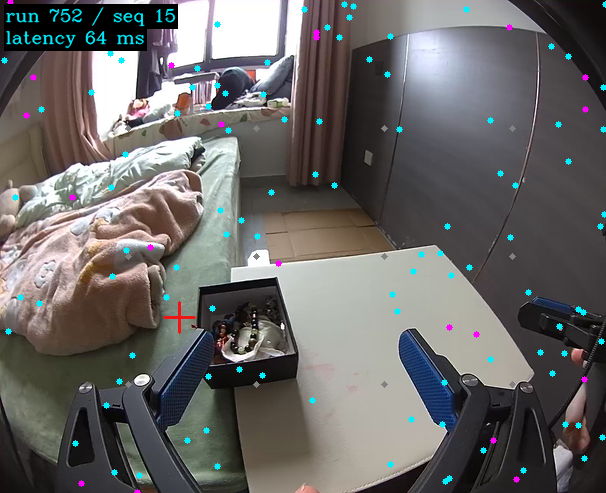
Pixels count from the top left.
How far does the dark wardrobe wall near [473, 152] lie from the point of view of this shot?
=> Maybe 59.8 cm.
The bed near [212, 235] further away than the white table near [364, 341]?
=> yes
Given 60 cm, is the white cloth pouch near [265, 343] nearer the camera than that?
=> yes
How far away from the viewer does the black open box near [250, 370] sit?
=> Its depth is about 21.3 cm.
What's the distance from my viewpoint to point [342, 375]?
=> Roughly 25.5 cm.
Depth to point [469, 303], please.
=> 34.0 cm.
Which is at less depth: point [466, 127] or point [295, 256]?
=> Point [466, 127] is nearer.
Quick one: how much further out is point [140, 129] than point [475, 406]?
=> Looks like 116.4 cm.
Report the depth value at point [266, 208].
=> It's about 150.6 cm away.
